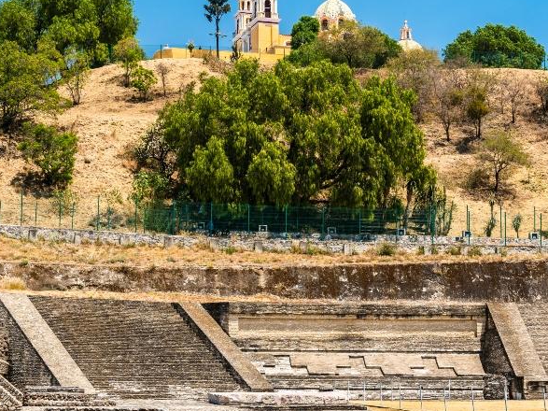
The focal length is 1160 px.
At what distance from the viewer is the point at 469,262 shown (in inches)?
1492

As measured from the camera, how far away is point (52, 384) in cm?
2585

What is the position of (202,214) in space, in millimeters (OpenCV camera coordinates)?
(-2803, 345, 45052)

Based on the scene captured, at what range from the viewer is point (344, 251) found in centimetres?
4370

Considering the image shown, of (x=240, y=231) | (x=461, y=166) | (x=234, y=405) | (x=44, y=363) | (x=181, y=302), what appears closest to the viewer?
(x=234, y=405)

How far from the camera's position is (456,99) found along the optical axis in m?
66.6

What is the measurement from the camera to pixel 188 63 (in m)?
72.9

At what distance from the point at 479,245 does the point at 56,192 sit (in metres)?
18.8

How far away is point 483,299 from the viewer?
37248mm

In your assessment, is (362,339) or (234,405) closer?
(234,405)

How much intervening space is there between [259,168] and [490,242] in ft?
32.1

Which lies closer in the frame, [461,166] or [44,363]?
[44,363]

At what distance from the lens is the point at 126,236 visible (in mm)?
43274

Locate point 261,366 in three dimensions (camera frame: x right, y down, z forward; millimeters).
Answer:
(-328, 4364, 31283)

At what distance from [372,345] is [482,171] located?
1072 inches

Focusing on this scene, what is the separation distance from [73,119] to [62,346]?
3339cm

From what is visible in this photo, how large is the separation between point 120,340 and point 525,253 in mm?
20393

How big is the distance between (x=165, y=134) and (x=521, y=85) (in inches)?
1176

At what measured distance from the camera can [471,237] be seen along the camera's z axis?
47846 millimetres

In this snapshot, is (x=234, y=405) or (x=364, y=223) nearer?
(x=234, y=405)

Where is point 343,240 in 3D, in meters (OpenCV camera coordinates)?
(2.66, 1.35, 44.74)

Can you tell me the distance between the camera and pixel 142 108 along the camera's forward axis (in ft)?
211

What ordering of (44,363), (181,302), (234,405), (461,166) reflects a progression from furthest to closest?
(461,166), (181,302), (44,363), (234,405)
